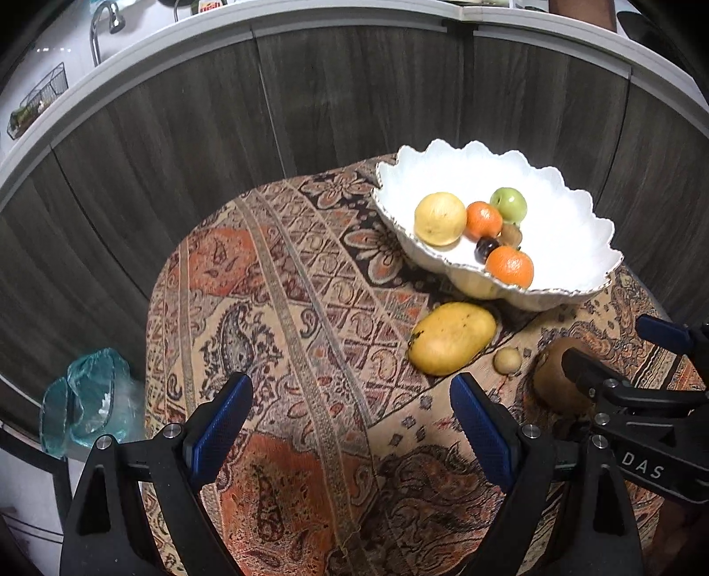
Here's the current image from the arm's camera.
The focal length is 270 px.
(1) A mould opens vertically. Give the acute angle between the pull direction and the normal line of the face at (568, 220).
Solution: 51 deg
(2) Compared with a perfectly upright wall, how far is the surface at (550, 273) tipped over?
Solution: 79 deg
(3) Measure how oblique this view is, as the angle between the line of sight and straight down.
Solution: 41 deg
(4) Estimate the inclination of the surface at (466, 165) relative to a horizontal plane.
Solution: 48 deg
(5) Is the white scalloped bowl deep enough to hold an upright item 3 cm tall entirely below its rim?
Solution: Yep
